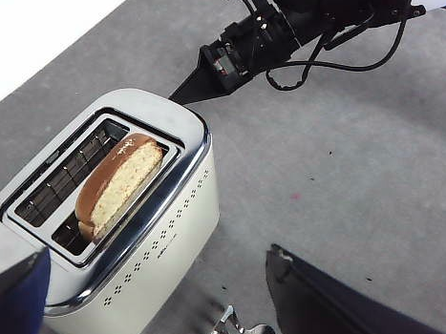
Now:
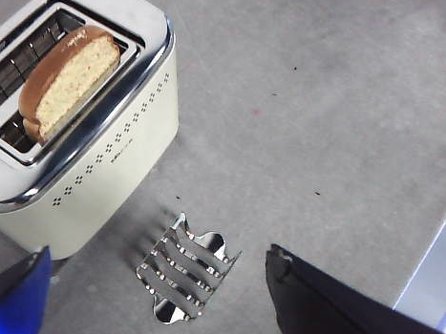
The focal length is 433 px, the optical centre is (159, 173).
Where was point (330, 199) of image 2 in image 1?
[383, 285]
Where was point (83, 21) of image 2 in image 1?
[127, 128]
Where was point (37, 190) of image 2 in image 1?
[90, 291]
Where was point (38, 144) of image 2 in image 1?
[91, 245]
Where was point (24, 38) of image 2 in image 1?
[75, 147]
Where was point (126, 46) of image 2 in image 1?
[167, 148]
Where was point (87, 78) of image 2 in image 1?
[134, 180]
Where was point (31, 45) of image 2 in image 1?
[81, 151]
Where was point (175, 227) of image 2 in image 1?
[224, 320]
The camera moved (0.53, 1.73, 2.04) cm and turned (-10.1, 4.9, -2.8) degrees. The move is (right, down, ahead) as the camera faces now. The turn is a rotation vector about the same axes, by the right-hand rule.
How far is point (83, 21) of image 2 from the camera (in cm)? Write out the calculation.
Match in image 1: (127, 128)
Lens distortion: small
Without the rotation = (127, 128) rotated by (10.1, -4.9, 2.8) degrees = (92, 45)
Shift in y = 45 - 21 = 24 px
Pixels from centre = 45 - 173 = -128 px
Depth = (focal length * move down - pixels from centre * move ahead) / shift = (433 * 1.73 - (-128) * 2.04) / 24 = (749.09 - (-261.12)) / 24 = 1010.21 / 24 = 42.1 cm
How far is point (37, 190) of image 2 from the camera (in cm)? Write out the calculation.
Match in image 1: (90, 291)
Lens distortion: small
Without the rotation = (90, 291) rotated by (10.1, -4.9, 2.8) degrees = (50, 209)
Shift in y = 209 - 190 = 19 px
Pixels from centre = 209 - 173 = 36 px
Depth = (focal length * move down - pixels from centre * move ahead) / shift = (433 * 1.73 - 36 * 2.04) / 19 = (749.09 - 73.44) / 19 = 675.65 / 19 = 35.6 cm
